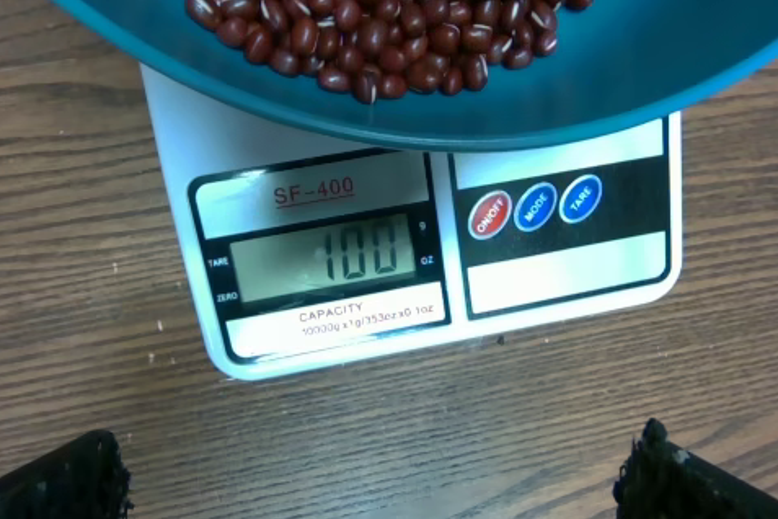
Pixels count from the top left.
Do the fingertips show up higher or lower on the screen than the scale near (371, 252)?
Lower.
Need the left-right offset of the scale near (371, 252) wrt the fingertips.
3 millimetres to the left.
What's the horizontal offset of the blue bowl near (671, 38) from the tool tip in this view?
55 millimetres to the right.
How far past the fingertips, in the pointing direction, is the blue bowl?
Approximately 40 millimetres.
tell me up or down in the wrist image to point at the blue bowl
Up.
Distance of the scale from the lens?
Approximately 157 millimetres.
